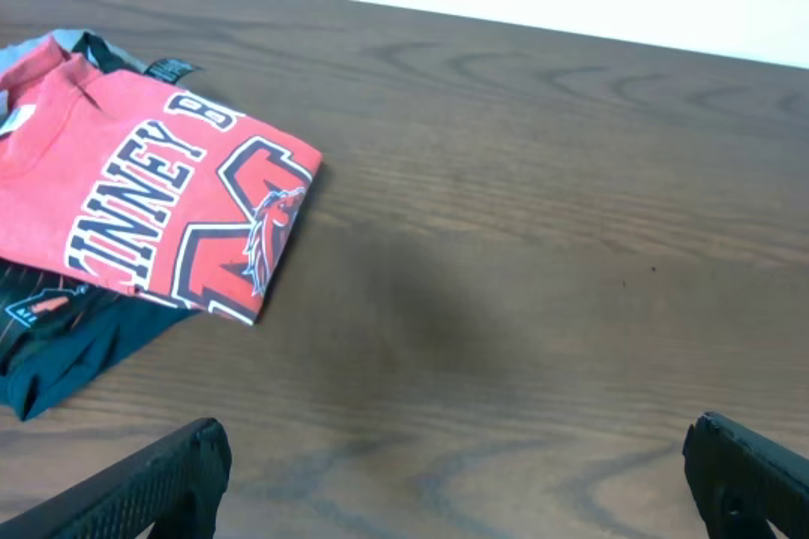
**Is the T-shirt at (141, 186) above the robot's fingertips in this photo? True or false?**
true

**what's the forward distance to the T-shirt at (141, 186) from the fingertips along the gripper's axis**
roughly 244 millimeters

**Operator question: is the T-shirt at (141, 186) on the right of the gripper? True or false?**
false

